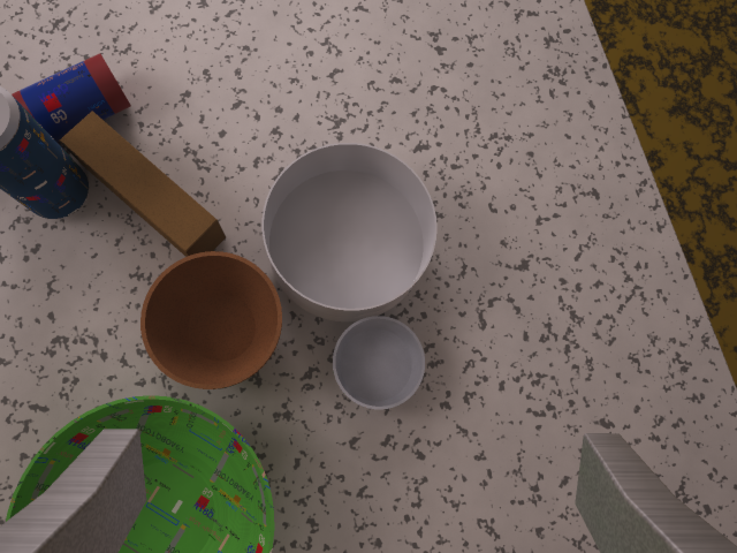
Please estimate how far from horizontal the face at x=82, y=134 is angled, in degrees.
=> 0
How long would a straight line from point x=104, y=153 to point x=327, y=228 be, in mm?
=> 185
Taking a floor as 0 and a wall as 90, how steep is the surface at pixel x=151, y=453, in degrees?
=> 37
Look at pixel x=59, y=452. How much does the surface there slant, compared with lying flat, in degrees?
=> 64
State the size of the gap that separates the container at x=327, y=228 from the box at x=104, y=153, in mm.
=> 35
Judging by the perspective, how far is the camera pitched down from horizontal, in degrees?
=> 76
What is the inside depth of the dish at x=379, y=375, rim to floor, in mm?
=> 24
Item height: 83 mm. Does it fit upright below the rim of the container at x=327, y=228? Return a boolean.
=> False
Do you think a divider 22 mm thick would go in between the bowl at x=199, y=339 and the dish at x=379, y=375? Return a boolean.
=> True
